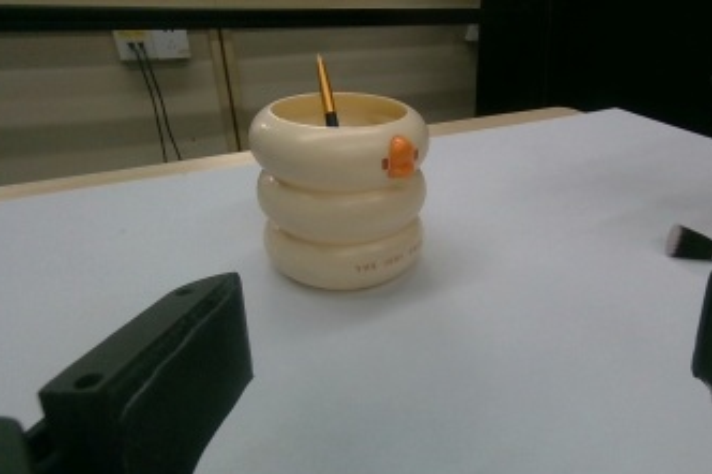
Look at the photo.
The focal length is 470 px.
Query: Of the slim brush at pixel (691, 245) and the cup, which is a longer way from the camera? Answer in JSON.
Result: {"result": "slim brush"}
Query: Tell me the width of the cup in the real world. Give it in cm. Answer in JSON.
Result: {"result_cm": 9.6}
Query: Next, the distance between the cup at pixel (339, 181) and the slim brush at pixel (691, 245). Give it in cm. Answer in JSON.
Result: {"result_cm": 25.4}
